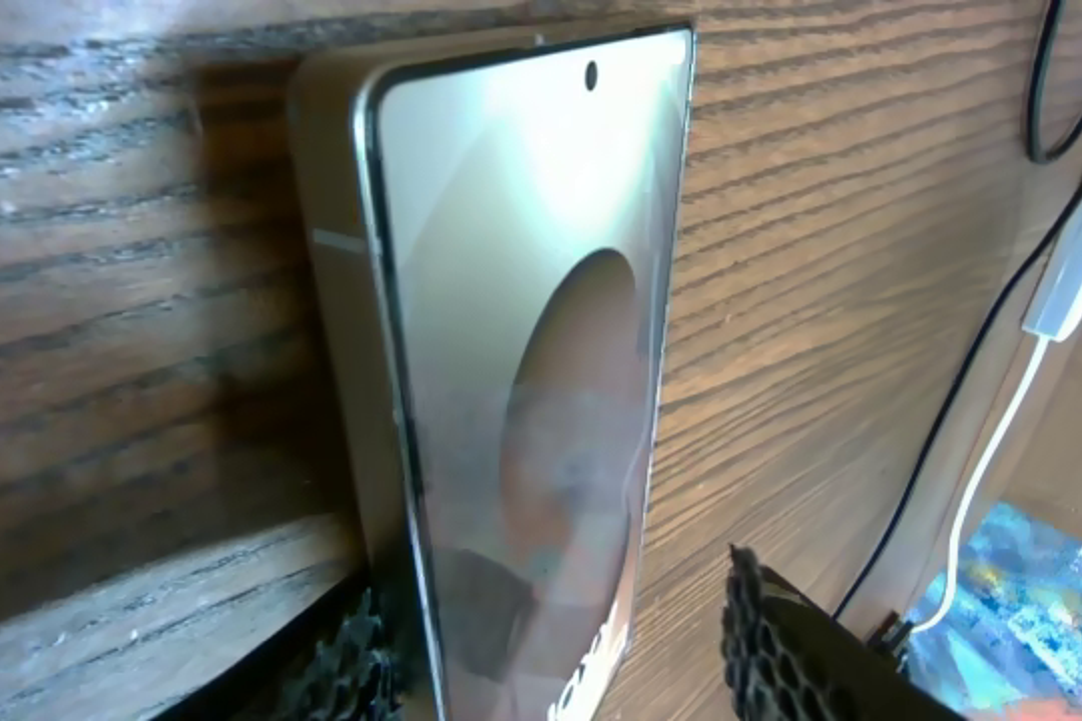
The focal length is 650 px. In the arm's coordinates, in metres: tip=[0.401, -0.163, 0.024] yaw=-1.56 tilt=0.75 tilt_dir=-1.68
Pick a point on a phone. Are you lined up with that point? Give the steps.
Phone: pixel (489, 141)
Going straight down, the gripper lands at: (526, 554)
Gap right in the image: about -0.002 m
Gap up in the image: about 0.062 m
Image right, in the arm's axes = (cos(yaw), sin(yaw)) = (cos(-1.56), sin(-1.56)) = (0.011, -1.000)
Image up, in the arm's axes = (-sin(yaw), cos(yaw)) = (1.000, 0.011)
Move = gap right * image right + gap up * image up = -0.002 * (0.011, -1.000) + 0.062 * (1.000, 0.011) = (0.062, 0.003) m
Target = tip + move = (0.401, -0.163) + (0.062, 0.003) = (0.463, -0.160) m
Length of the move = sqrt(0.062^2 + 0.003^2) = 0.062 m
Lined up (within 0.02 m)? 0.062 >= 0.02, so no
